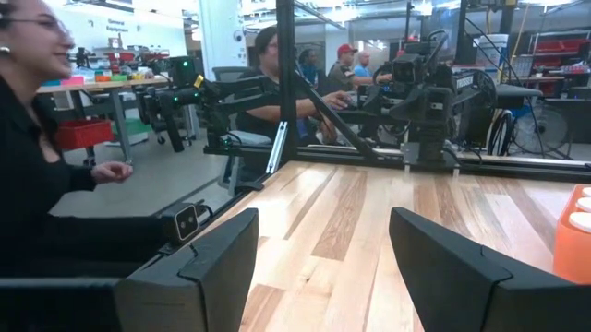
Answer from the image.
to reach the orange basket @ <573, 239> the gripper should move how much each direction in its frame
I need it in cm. 31.2 cm to the right, 14.4 cm down and 19.8 cm forward from the fingertips.
